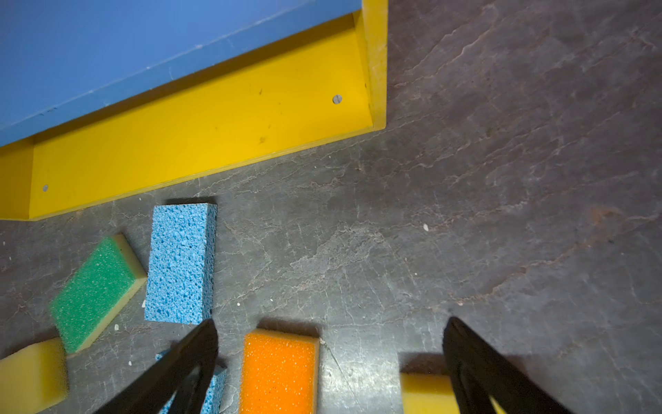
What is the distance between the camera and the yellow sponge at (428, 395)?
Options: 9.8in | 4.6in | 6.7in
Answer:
6.7in
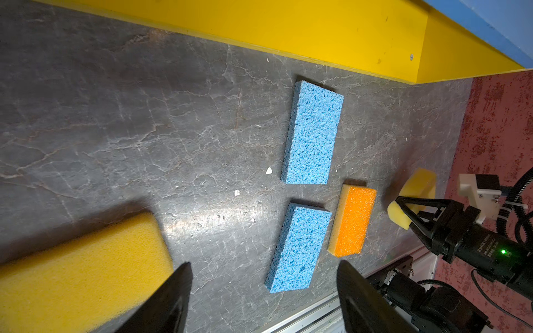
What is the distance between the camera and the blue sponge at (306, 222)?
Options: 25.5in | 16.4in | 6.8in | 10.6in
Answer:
10.6in
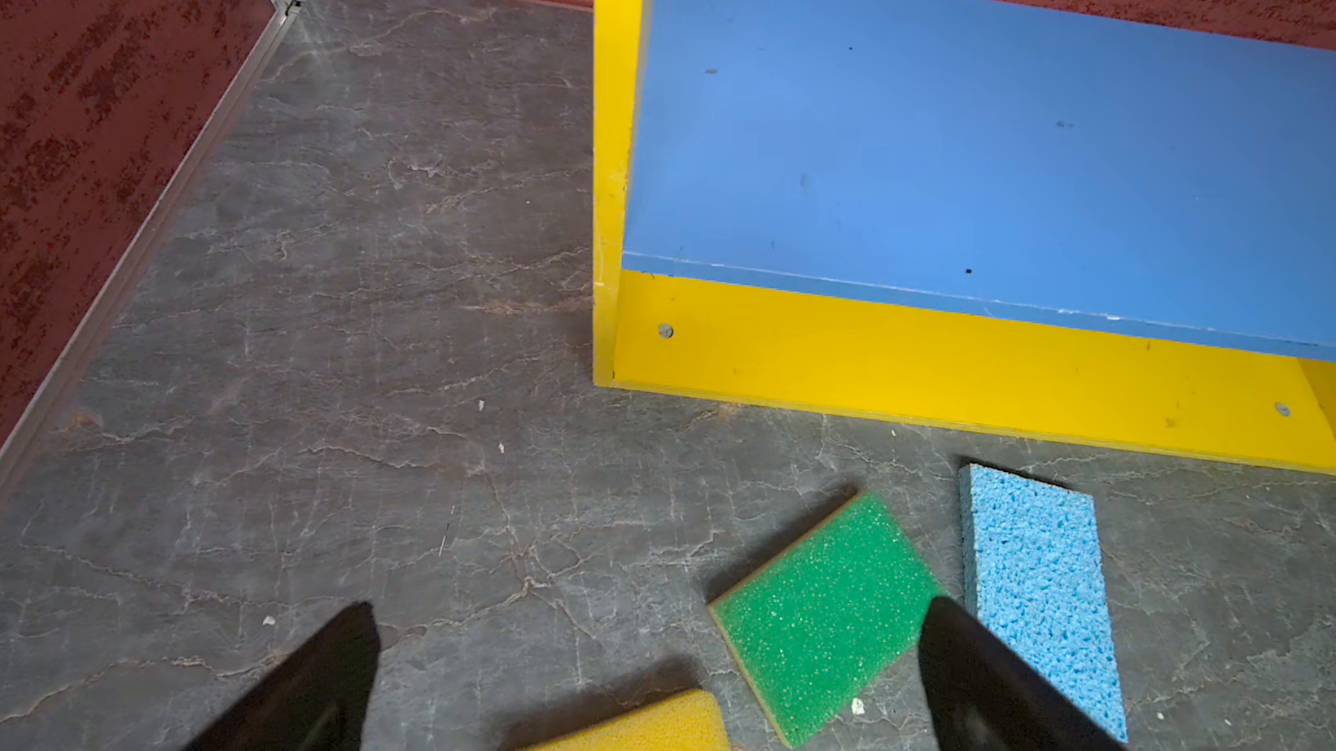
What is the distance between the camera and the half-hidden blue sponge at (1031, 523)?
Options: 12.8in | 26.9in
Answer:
12.8in
